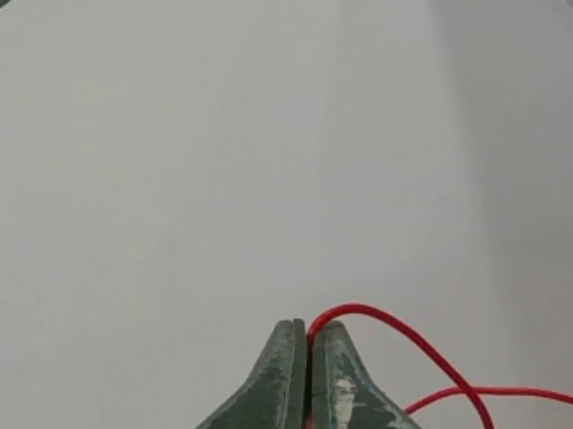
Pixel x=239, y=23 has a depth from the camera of 84.4 centimeters.
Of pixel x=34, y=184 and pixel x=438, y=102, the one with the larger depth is pixel x=438, y=102.
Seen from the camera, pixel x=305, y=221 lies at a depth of 81.9 centimeters.
